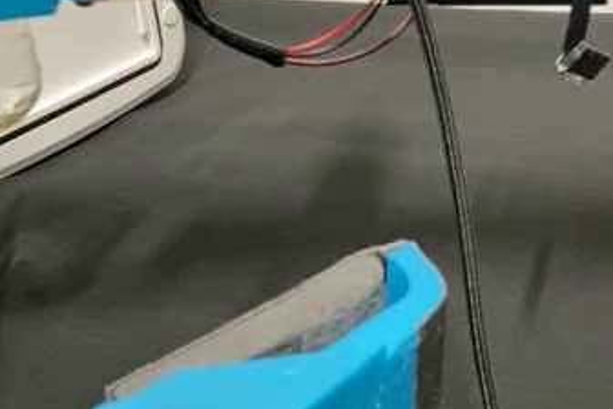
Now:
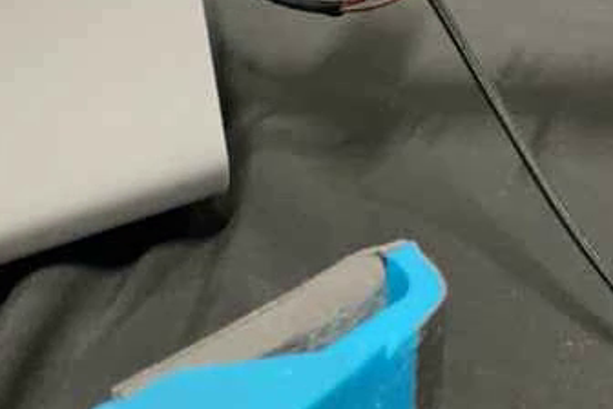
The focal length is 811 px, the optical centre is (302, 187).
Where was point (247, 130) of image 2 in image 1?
[3, 392]
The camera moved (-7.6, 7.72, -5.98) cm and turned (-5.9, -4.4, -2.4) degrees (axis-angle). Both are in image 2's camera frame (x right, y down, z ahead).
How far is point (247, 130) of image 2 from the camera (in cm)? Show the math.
In image 1: (3, 392)
Lens distortion: small
Without the rotation = (3, 392) rotated by (5.9, 4.4, 2.4) degrees = (71, 290)
Disparity in x = 71 - 247 = -176 px
Pixels from centre = 71 - 302 = -231 px
Depth = (focal length × move right - pixels from centre × move ahead) / disparity = (811 × (-7.6) - (-231) × (-5.98)) / (-176) = (-6163.6 - 1381.38) / (-176) = -7544.98 / (-176) = 42.9 cm
